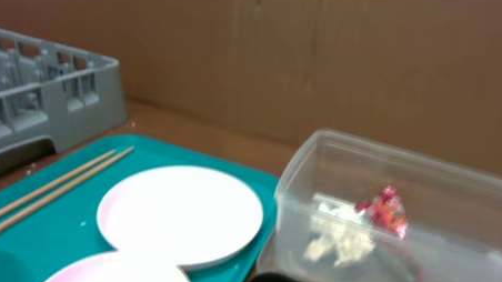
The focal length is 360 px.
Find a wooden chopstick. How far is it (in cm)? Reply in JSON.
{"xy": [62, 190], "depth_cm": 43.7}
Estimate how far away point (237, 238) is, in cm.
41.5
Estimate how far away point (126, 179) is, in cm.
44.9
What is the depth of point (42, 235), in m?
0.38
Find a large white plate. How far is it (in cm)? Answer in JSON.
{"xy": [181, 212], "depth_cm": 44.3}
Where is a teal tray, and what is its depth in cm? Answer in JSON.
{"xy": [56, 238], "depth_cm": 37.9}
